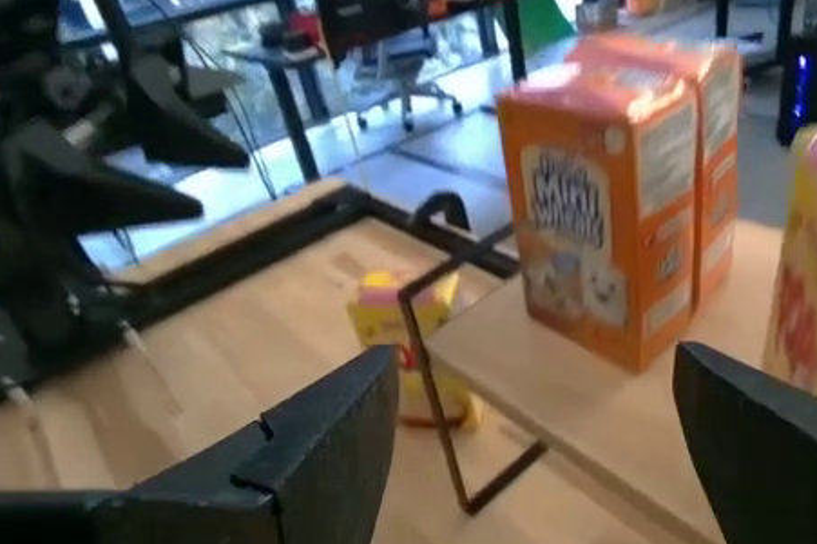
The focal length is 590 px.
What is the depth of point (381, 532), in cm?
38.5
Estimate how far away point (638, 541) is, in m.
0.353
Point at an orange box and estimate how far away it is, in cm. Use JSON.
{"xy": [598, 136], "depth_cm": 21.7}
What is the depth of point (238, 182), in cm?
337.0
